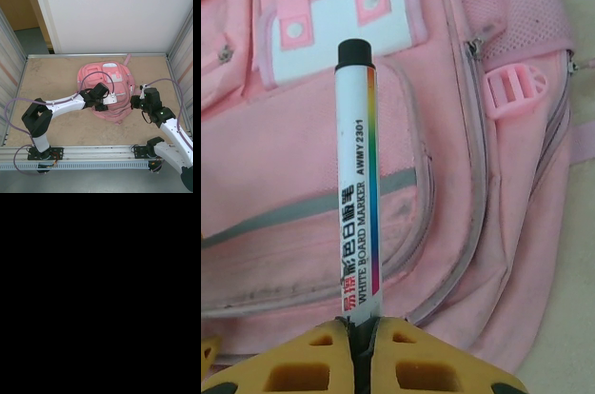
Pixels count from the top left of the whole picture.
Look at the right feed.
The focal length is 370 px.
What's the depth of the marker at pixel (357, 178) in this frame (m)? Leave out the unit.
0.090
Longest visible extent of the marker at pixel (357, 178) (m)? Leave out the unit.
0.069
